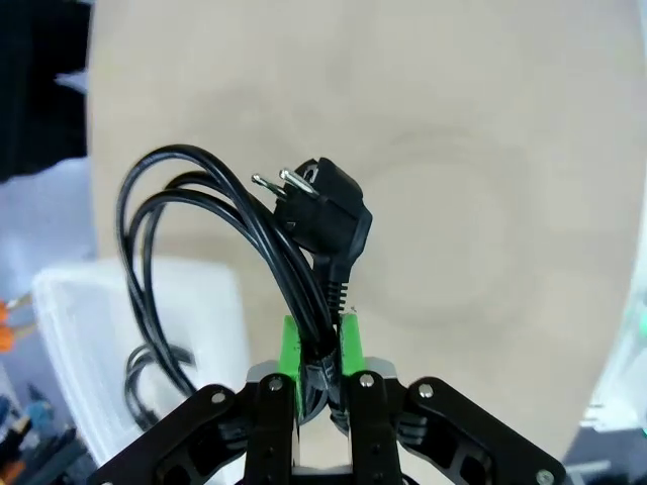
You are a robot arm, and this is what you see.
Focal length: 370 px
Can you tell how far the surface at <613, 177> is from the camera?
around 25.2 cm
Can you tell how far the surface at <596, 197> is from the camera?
around 26.1 cm
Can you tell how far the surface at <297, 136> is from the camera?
around 30.4 cm
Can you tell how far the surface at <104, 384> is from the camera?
around 37.6 cm
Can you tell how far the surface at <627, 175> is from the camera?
around 24.8 cm
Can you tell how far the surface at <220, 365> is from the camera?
around 28.7 cm
